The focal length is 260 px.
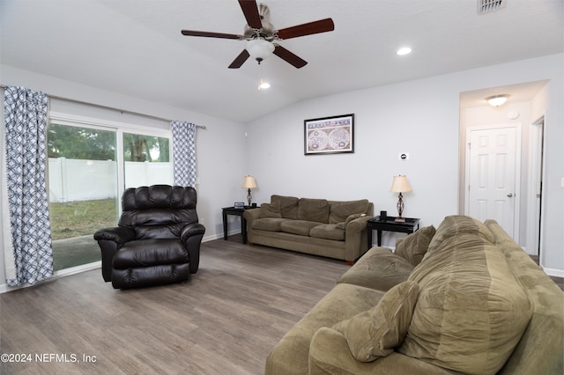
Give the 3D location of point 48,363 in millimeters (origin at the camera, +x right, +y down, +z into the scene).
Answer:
(-1669, 1254, 1852)

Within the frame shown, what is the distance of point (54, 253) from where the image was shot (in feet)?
11.3

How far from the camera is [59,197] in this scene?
3.43 meters

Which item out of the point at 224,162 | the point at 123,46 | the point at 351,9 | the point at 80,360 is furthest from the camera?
the point at 224,162

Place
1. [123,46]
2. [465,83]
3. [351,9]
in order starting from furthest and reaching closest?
[465,83] > [123,46] > [351,9]

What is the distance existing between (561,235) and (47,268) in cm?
633

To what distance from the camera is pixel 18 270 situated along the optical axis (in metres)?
2.98

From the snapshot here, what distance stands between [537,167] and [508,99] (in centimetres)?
111

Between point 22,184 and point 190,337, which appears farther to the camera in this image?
point 22,184

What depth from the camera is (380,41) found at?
293cm

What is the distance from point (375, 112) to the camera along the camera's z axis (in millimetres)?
4406

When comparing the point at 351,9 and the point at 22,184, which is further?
the point at 22,184

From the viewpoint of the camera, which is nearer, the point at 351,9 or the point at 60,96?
the point at 351,9

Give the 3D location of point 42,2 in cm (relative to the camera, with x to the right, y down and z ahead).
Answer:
(-209, -162, 226)

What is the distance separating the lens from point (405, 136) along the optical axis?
4.17 m

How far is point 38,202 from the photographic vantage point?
309cm

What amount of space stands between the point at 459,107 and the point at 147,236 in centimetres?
477

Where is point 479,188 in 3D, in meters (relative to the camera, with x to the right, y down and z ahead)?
(3.33, 0.02, 4.37)

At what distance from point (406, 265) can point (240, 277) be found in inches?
78.0

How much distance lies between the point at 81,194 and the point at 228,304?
2.70m

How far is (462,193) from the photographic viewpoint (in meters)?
4.48

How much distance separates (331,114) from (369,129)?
2.52ft

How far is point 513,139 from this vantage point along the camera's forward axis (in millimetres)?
4109
